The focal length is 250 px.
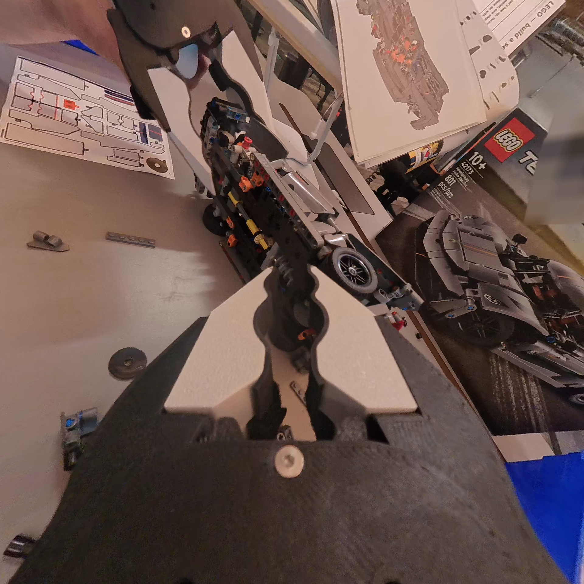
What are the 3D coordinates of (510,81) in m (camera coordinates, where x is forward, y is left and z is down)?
(0.352, -0.315, -0.303)

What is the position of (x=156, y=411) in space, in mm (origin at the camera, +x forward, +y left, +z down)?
(62, 34, 30)

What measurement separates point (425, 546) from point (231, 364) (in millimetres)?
56

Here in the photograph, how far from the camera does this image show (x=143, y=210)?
265 mm

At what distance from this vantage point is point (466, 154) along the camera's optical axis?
1.211 ft

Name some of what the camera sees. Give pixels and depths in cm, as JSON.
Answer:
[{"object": "mounted wheel", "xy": [354, 268], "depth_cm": 17.8}, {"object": "grey plate", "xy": [130, 239], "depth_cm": 23.6}, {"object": "car model", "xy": [278, 208], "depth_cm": 20.0}, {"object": "sticker sheet", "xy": [79, 120], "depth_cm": 28.3}, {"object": "Lego box", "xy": [489, 284], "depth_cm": 35.7}, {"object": "dark disc", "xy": [127, 362], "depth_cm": 18.8}]

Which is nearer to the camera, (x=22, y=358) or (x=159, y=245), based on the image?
(x=22, y=358)

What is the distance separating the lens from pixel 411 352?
79mm

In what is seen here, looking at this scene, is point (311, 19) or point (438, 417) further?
point (311, 19)

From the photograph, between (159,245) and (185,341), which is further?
(159,245)

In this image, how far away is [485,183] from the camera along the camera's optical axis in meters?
0.353

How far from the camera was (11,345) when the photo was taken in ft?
0.531

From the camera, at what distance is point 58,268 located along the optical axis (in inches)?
7.80

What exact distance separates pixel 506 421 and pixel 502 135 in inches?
15.82

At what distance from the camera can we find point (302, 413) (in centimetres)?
23.8

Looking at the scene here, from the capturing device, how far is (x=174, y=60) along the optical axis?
19.6 cm

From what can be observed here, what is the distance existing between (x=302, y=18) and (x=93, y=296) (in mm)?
428

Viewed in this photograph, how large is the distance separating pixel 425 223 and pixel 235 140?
34.3cm
